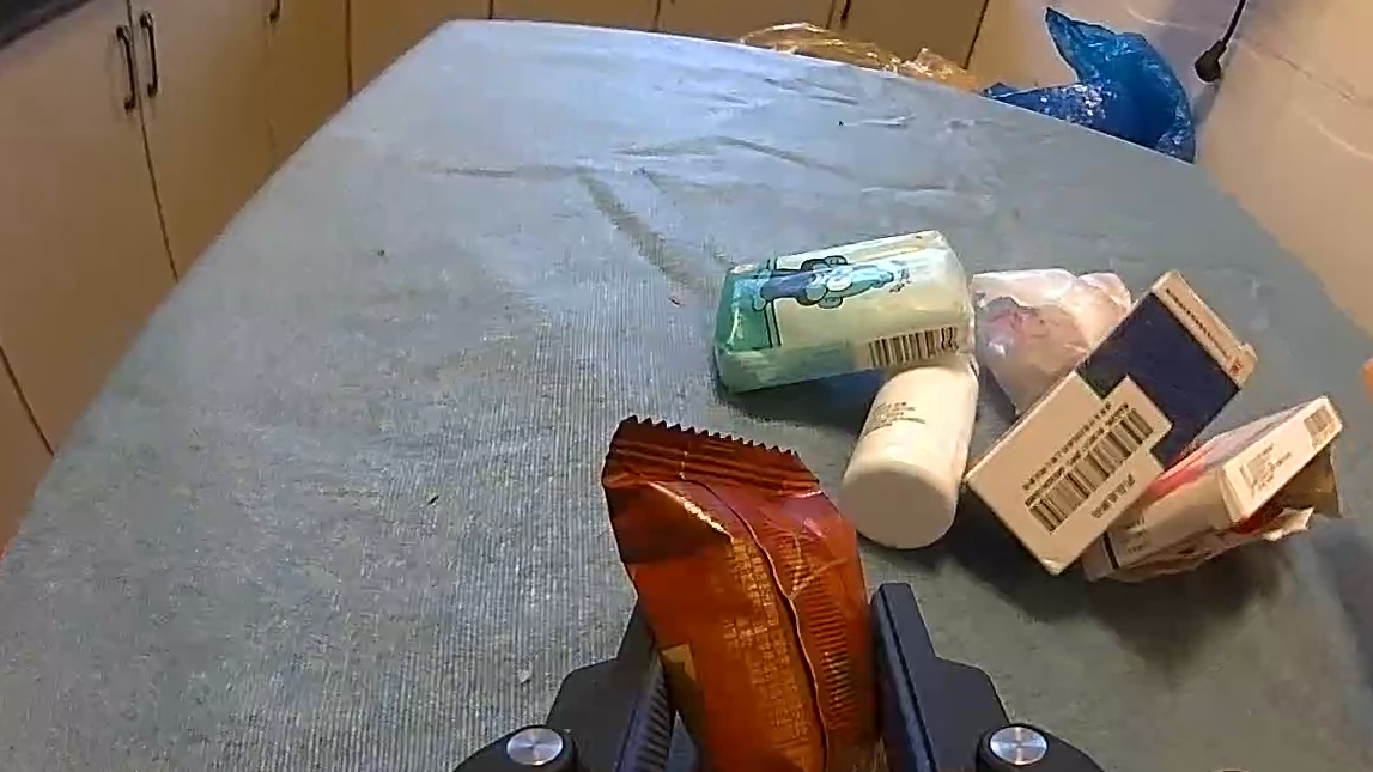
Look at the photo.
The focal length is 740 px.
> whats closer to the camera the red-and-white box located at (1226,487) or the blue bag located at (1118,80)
red-and-white box
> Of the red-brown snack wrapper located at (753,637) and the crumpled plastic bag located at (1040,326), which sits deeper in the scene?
crumpled plastic bag
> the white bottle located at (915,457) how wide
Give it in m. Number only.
0.028
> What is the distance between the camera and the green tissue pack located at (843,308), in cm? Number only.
20.7
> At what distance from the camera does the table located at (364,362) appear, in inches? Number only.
7.7
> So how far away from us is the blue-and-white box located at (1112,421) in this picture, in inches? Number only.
6.5
